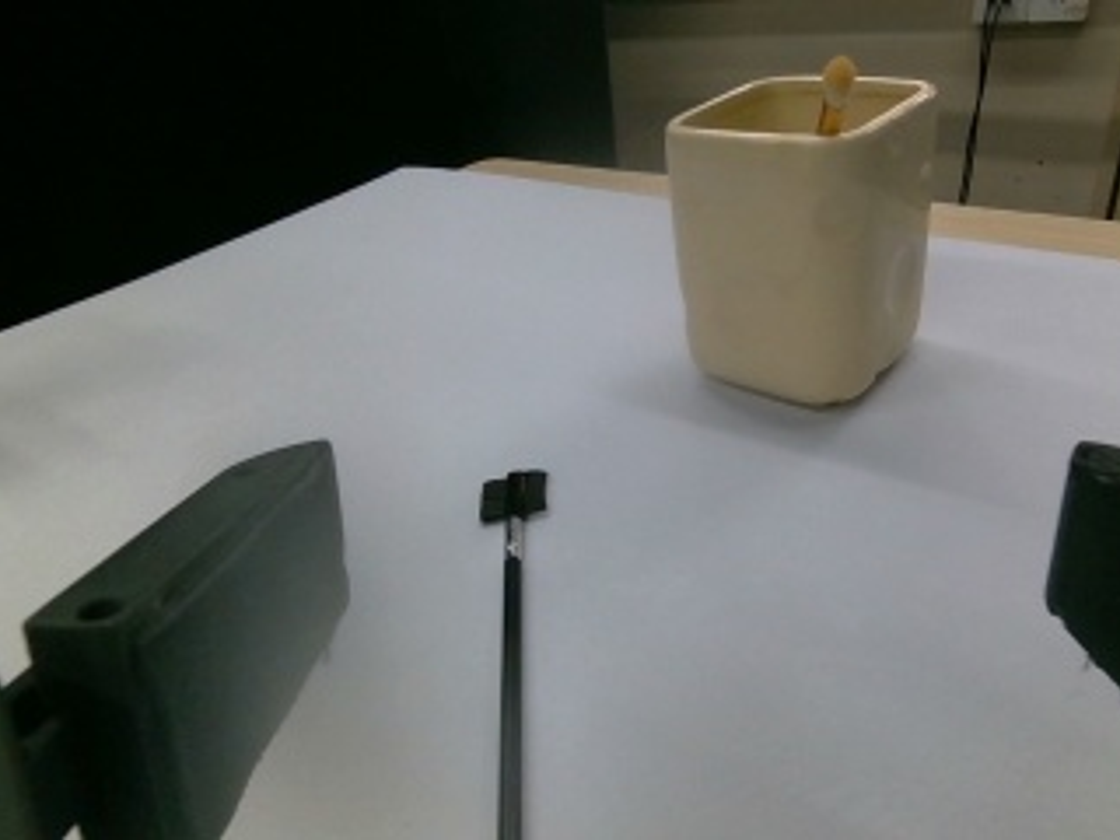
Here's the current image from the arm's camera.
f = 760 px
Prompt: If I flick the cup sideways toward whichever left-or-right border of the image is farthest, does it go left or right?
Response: left

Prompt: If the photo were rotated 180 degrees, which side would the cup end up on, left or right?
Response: left

